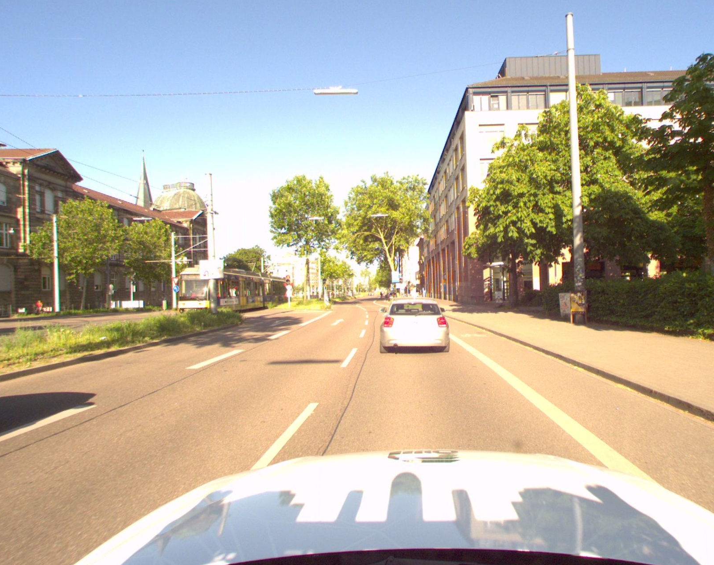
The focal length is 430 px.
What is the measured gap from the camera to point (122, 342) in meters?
13.9

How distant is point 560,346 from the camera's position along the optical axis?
10.1 m

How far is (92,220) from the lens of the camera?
5437cm

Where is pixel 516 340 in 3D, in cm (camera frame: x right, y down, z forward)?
(491, 175, 1255)

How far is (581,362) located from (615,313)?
794cm

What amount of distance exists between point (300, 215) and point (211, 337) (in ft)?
93.4

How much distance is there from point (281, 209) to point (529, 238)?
89.3 ft

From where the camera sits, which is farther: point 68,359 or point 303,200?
point 303,200

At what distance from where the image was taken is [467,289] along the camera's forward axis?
43489 mm

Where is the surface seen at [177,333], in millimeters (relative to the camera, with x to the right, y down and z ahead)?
(-6333, 1811, 16643)

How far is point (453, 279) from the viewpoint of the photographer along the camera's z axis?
5286 cm

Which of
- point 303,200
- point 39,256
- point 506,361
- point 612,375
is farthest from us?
point 39,256

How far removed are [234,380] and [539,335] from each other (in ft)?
29.5

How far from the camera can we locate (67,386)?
8240 millimetres

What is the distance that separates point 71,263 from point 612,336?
55825mm

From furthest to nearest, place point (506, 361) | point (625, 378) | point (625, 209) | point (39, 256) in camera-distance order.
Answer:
1. point (39, 256)
2. point (625, 209)
3. point (506, 361)
4. point (625, 378)

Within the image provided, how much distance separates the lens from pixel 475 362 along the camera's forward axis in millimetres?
9079

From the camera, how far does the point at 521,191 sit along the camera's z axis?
56.2ft

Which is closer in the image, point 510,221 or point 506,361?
point 506,361

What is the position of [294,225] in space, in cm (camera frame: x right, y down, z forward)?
(-585, -557, 4379)

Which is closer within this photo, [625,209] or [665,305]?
[665,305]

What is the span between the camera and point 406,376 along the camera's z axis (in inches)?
311

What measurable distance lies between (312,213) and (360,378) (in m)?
36.5
